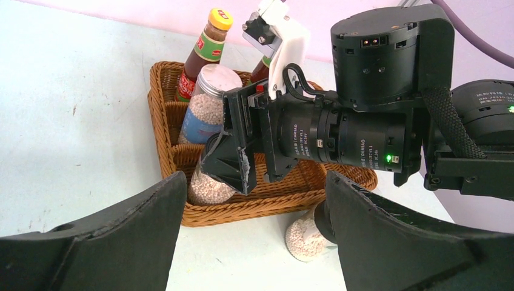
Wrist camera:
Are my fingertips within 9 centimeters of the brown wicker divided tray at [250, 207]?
Nope.

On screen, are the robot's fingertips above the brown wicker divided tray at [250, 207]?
Yep.

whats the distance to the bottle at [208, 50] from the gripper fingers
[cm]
28.5 centimeters.

